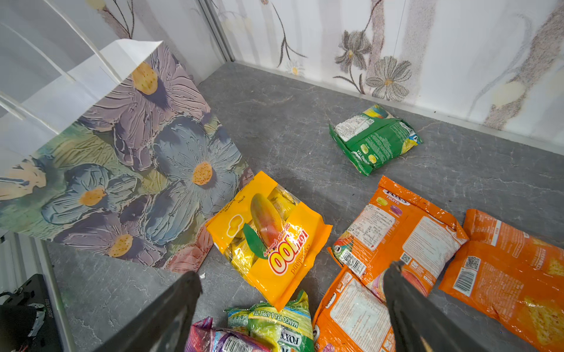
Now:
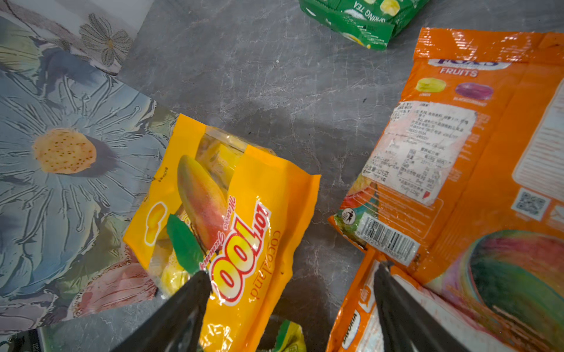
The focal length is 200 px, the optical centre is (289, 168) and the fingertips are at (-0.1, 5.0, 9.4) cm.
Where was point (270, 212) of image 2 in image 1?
[308, 236]
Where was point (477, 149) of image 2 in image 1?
[393, 233]
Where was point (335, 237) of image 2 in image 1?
[327, 259]
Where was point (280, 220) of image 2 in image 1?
[311, 240]
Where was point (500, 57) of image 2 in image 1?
[407, 200]
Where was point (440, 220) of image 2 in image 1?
[375, 258]
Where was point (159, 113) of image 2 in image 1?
[240, 162]
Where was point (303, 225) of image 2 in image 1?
[320, 246]
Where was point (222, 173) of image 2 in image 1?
[279, 209]
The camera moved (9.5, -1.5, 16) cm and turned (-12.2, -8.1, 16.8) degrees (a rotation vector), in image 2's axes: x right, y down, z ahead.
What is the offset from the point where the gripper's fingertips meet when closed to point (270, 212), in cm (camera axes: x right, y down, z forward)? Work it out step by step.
In image 1: (308, 236)
Lens distortion: small
With the camera's turn undone = (308, 236) rotated by (12.2, 8.1, -16.8) degrees = (348, 181)
Parallax in x = 348 - 270 = 78 px
Pixels from centre = 348 - 289 = 59 px
Depth = (focal length * move right - pixels from centre * move ahead) / parallax = (200 * 9.5 - 59 * 16) / 78 = (1900 - 944) / 78 = 956 / 78 = 12.3 cm
Right of the camera ≈ -1.1 cm
Down from the camera ≈ 2.5 cm
From the fingertips = (right, down, depth) - fingertips = (-1.1, 2.5, 12.3) - (-0.1, 5.0, 9.4) = (-1.0, -2.5, 2.9) cm
Is that point where the fingertips would close? no
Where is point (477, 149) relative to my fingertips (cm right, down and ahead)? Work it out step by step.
In image 1: (393, 233)
Lens distortion: small
With the camera's turn undone = (393, 233) rotated by (12.2, 8.1, -16.8) degrees = (437, 154)
Parallax in x = 437 - 477 = -40 px
Pixels from centre = 437 - 289 = 148 px
Depth = (focal length * move right - pixels from centre * move ahead) / parallax = (200 * 9.5 - 148 * 16) / (-40) = (1900 - 2368) / (-40) = -468 / (-40) = 11.7 cm
Right of the camera = (x - centre x) * depth / focal length = (477 - 289) * 11.7 / 200 = 11.0 cm
Down from the camera = (y - centre y) * depth / focal length = (149 - 168) * 11.7 / 200 = -1.1 cm
From the fingertips = (right, down, depth) - fingertips = (11.0, -1.1, 11.7) - (-0.1, 5.0, 9.4) = (11.1, -6.1, 2.3) cm
Is that point where the fingertips would close? no
